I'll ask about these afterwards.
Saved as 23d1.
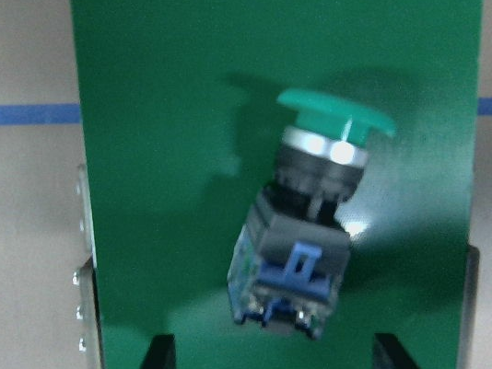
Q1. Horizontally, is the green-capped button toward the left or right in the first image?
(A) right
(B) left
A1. A

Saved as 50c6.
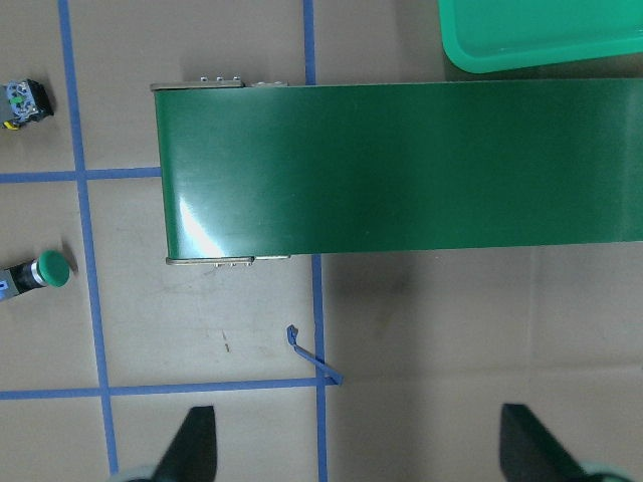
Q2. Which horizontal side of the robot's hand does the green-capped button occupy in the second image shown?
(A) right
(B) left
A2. B

